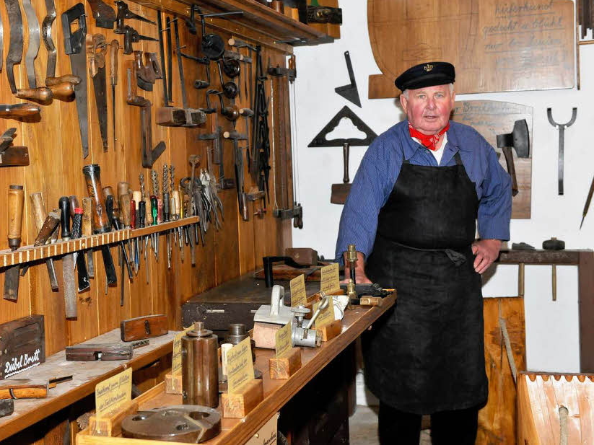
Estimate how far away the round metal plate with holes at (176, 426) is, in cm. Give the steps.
Edge pixels: (121, 421), (220, 426)
True size: about 21.0 cm
Size in the image = sqrt((220 - 121)^2 + (426 - 421)^2) = 99 px
Focal length: about 800 px
Depth = focal length * true size / size in the image = 800 * 21.0 / 99 = 169.7 cm
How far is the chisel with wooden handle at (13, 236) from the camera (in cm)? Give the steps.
Edge pixels: (16, 185), (11, 301)
True size: about 38.4 cm
Size in the image = sqrt((16 - 11)^2 + (301 - 185)^2) = 116 px
Depth = focal length * true size / size in the image = 800 * 38.4 / 116 = 264.8 cm
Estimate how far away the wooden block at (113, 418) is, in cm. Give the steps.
Edge pixels: (87, 426), (137, 409)
True size: about 11.2 cm
Size in the image = sqrt((137 - 87)^2 + (426 - 409)^2) = 53 px
Depth = focal length * true size / size in the image = 800 * 11.2 / 53 = 169.1 cm
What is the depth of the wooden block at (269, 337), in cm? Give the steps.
Edge pixels: (253, 326), (282, 326)
True size: about 8.8 cm
Size in the image = 282 - 253 = 29 px
Depth = focal length * true size / size in the image = 800 * 8.8 / 29 = 242.8 cm
